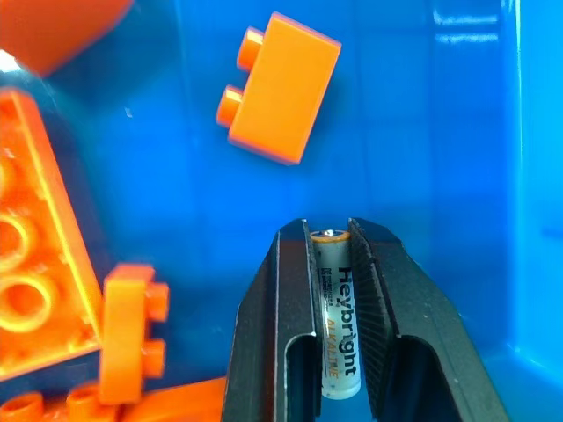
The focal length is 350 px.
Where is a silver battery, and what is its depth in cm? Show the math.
Position in the image: (337, 316)
Edge pixels: (330, 229), (342, 399)
Size in pixels = sqrt((342 - 330)**2 + (399 - 229)**2) = 170 px
Actual size ~ 4.9 cm
Depth = focal length * actual size / size in pixels = 350 * 4.9 / 170 = 10.1 cm
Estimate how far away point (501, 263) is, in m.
0.13
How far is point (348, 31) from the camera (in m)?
0.11
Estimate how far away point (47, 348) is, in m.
0.09
